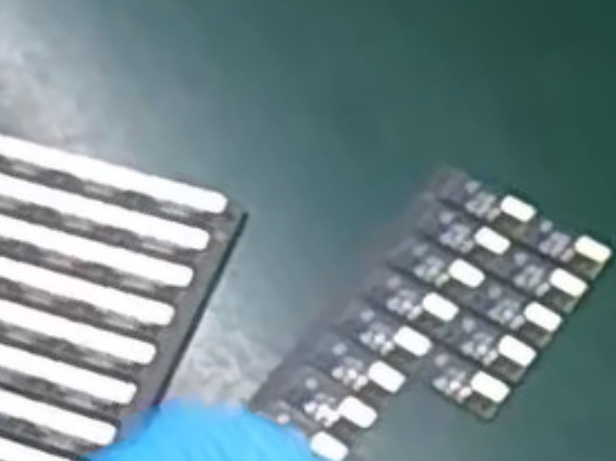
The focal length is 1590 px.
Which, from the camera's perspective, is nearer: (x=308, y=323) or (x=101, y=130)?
(x=308, y=323)

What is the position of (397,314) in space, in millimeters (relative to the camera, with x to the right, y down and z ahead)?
(20, 18, 350)

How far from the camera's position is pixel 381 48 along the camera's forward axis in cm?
38.4

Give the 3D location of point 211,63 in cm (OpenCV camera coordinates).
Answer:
(-2.4, -4.1, 39.3)

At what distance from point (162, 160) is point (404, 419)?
0.293 feet

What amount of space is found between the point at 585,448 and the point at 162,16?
15.4cm

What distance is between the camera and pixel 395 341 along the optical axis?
0.35 m

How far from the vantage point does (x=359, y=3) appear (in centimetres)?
39.1

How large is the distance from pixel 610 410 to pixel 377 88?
0.10 meters

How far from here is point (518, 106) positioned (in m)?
0.37

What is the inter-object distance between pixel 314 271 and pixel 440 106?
0.05 meters

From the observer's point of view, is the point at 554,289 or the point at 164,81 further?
the point at 164,81

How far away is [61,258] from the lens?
1.212 ft

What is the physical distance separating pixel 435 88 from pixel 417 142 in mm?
15

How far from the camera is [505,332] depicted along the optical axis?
0.34m

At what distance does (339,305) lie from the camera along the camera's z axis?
1.156 ft

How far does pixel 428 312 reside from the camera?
1.148ft

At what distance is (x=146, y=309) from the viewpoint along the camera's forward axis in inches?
14.12

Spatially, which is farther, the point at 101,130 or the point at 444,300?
the point at 101,130

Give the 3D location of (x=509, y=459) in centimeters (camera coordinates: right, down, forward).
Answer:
(4.2, 4.8, 33.2)

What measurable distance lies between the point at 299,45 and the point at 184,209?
0.172ft
